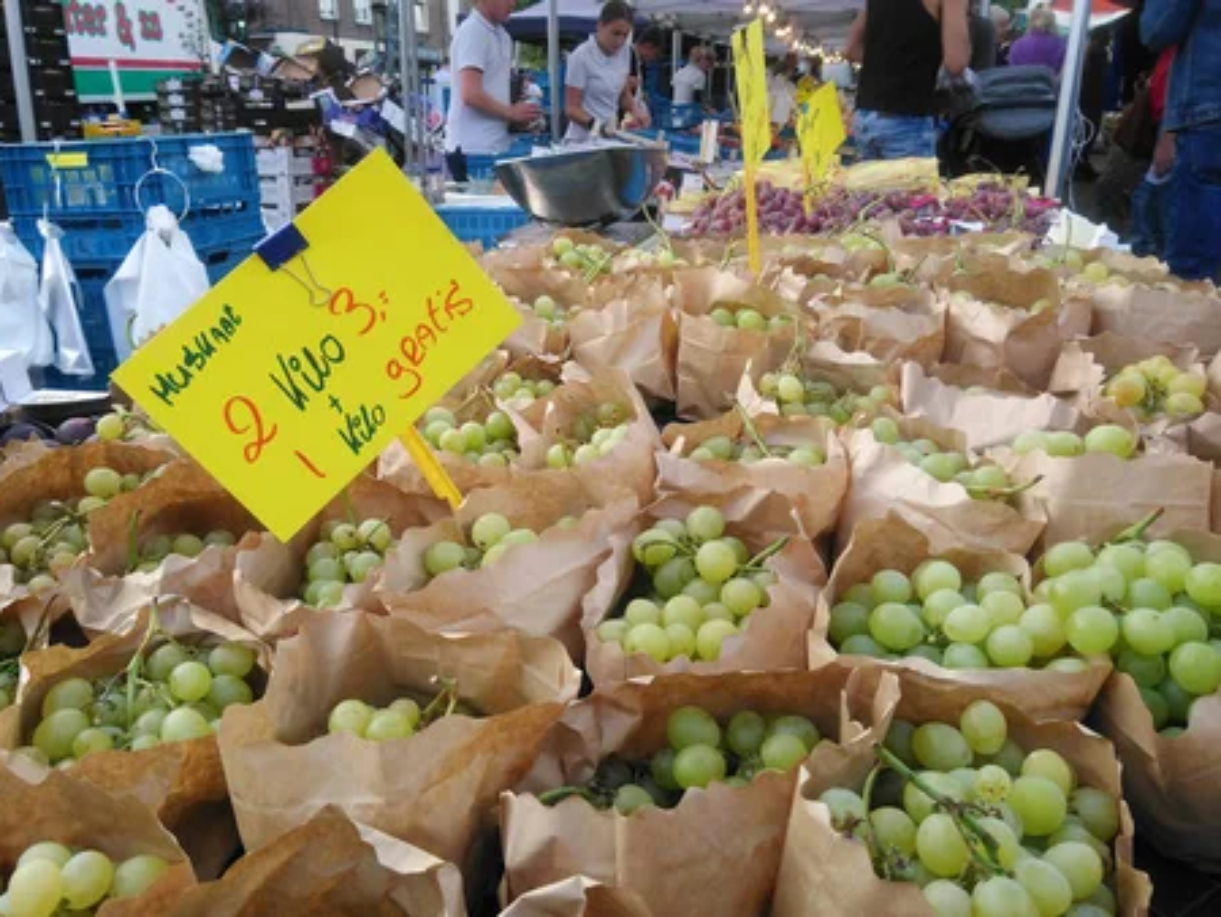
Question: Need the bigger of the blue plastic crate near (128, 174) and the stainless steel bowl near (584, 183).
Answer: blue plastic crate

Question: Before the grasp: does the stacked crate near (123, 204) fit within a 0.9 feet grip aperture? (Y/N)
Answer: N

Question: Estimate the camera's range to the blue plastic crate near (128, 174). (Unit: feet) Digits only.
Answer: 10.0

